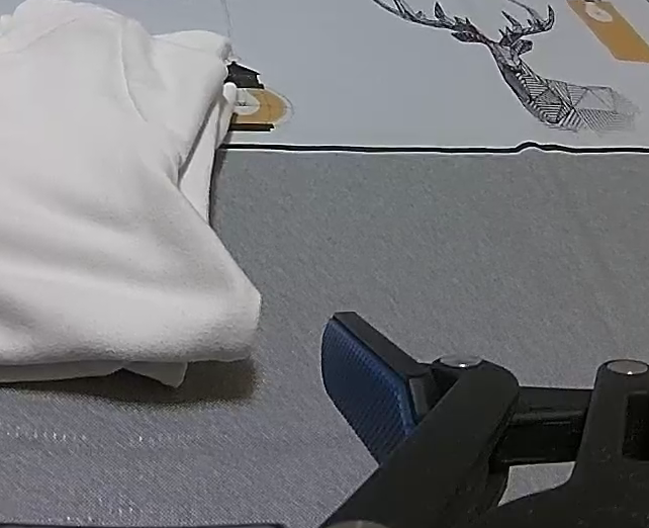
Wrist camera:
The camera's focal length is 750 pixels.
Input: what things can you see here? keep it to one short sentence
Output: there's a folded white cloth item, grey fabric, a printed area with an animal drawing, and part of a black and blue gripper.
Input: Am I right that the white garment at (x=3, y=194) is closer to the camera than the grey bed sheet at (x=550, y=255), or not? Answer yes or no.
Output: Yes
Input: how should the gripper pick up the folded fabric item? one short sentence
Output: pinch several layers together gently and lift slowly so it stays folded.
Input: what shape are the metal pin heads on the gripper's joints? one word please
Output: round
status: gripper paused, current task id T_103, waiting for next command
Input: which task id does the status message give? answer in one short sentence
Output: the task id is T_103.
